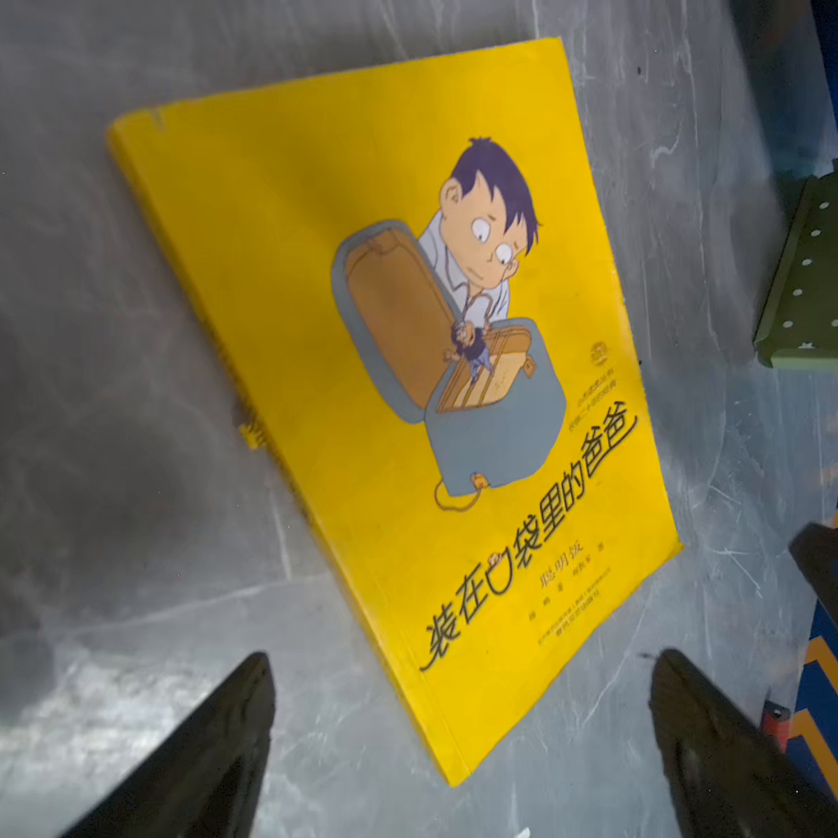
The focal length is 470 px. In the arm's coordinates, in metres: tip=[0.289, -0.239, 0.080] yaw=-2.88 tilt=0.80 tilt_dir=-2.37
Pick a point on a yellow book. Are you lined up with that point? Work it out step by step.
Yellow book: pixel (373, 211)
Spot straight below the gripper: (315, 571)
Error right in the image ~ 0.015 m
Error up in the image ~ 0.098 m
Image right, in the arm's axes = (cos(yaw), sin(yaw)) = (cos(-2.88), sin(-2.88)) = (-0.966, -0.259)
Image up, in the arm's axes = (-sin(yaw), cos(yaw)) = (0.259, -0.966)
Move = error right * image right + error up * image up = 0.015 * (-0.966, -0.259) + 0.098 * (0.259, -0.966) = (0.011, -0.099) m
Goal = tip + move = (0.289, -0.239) + (0.011, -0.099) = (0.300, -0.338) m
Length of the move = sqrt(0.011**2 + (-0.099)**2) = 0.100 m
Lined up (within 0.02 m)? 0.100 >= 0.02, so no
